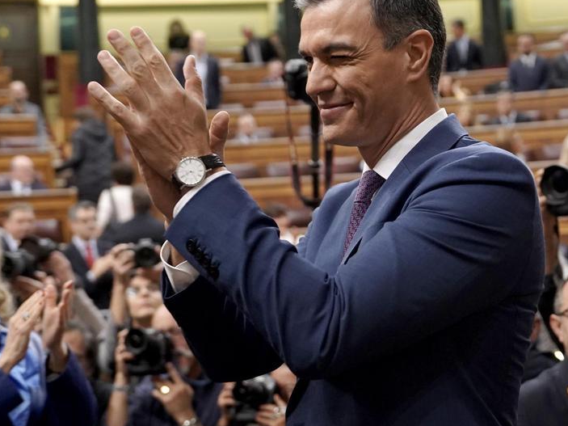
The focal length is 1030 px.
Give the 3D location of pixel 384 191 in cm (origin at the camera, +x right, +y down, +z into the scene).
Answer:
(12, -2, 121)

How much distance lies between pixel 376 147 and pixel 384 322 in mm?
285

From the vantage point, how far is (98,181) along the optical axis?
26.2 ft

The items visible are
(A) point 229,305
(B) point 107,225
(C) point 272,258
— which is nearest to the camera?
(C) point 272,258

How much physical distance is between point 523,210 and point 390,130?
0.20 meters

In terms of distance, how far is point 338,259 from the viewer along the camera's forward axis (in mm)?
1222

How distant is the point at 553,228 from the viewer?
2468 millimetres

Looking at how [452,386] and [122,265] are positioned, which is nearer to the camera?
[452,386]

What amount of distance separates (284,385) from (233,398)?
0.17m

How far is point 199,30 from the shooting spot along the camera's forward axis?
621 inches

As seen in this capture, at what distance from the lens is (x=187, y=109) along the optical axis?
1.09 meters

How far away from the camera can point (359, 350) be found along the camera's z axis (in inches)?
40.6

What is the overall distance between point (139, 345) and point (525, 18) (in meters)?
13.6

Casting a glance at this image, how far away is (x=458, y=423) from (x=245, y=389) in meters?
1.66

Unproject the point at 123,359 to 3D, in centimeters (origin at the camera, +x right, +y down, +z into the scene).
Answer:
(-45, 41, 292)

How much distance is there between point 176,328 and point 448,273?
89.1 inches

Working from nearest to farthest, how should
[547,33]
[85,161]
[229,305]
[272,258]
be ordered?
[272,258] < [229,305] < [85,161] < [547,33]

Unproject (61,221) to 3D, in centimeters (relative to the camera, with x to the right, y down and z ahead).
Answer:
(-167, 6, 783)

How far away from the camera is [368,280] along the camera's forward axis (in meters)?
1.04

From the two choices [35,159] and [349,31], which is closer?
[349,31]

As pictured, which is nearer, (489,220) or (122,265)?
(489,220)

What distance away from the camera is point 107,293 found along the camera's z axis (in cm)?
494

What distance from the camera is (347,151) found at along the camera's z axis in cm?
866
